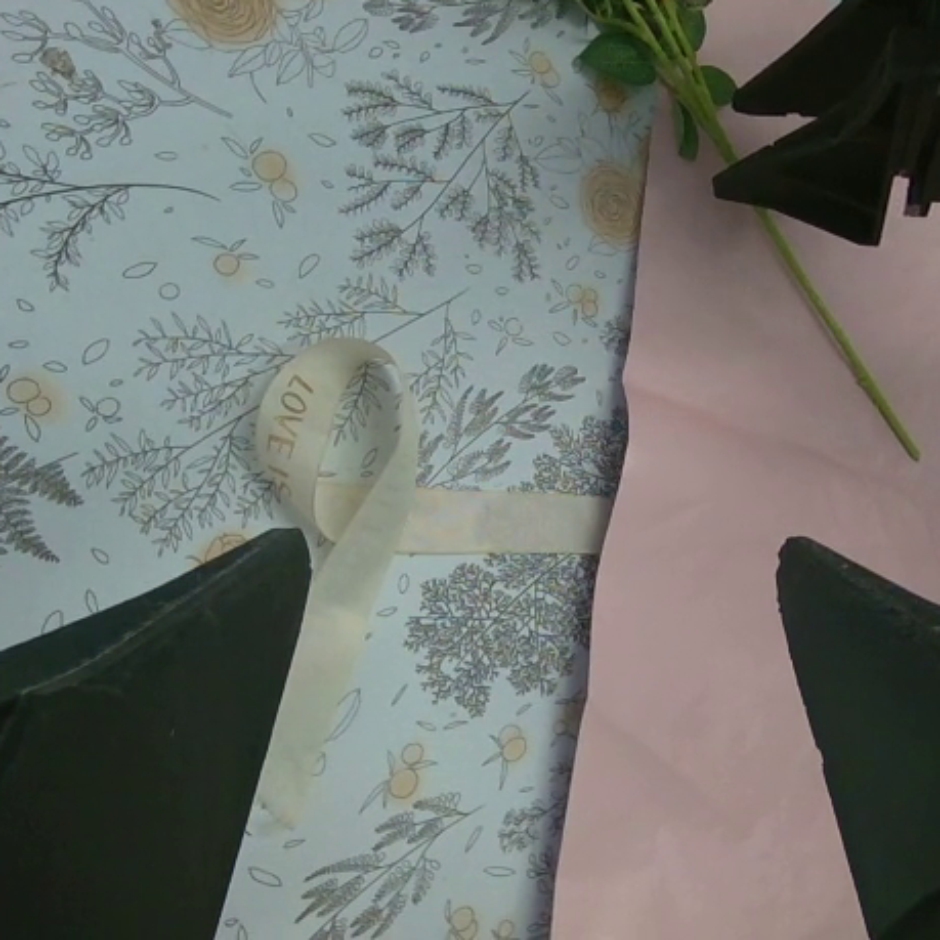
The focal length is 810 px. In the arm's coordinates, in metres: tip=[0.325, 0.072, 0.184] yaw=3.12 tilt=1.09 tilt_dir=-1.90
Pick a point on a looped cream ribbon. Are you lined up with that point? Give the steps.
Looped cream ribbon: pixel (379, 519)
Where the gripper would land, going straight down: (322, 556)
Gap right in the image ≈ 0.019 m
Gap up in the image ≈ 0.014 m
Image right, in the arm's axes = (cos(yaw), sin(yaw)) = (cos(3.12), sin(3.12)) = (-1.000, 0.022)
Image up, in the arm's axes = (-sin(yaw), cos(yaw)) = (-0.022, -1.000)
Move = gap right × image right + gap up × image up = 0.019 × (-1.000, 0.022) + 0.014 × (-0.022, -1.000) = (-0.019, -0.014) m
New position = tip + move = (0.325, 0.072) + (-0.019, -0.014) = (0.306, 0.058) m
Length of the move = √((-0.019)² + (-0.014)²) = 0.024 m
Lined up (within 0.02 m)? 0.024 ≥ 0.02, so no
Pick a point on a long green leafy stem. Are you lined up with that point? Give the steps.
Long green leafy stem: pixel (648, 3)
Where the gripper would land, going straight down: (322, 556)
Gap right in the image ≈ 0.134 m
Gap up in the image ≈ 0.258 m
Image right, in the arm's axes = (cos(yaw), sin(yaw)) = (cos(3.12), sin(3.12)) = (-1.000, 0.022)
Image up, in the arm's axes = (-sin(yaw), cos(yaw)) = (-0.022, -1.000)
Move = gap right × image right + gap up × image up = 0.134 × (-1.000, 0.022) + 0.258 × (-0.022, -1.000) = (-0.140, -0.255) m
New position = tip + move = (0.325, 0.072) + (-0.140, -0.255) = (0.185, -0.183) m
Length of the move = √((-0.140)² + (-0.255)²) = 0.291 m
Lined up (within 0.02 m)? 0.291 ≥ 0.02, so no
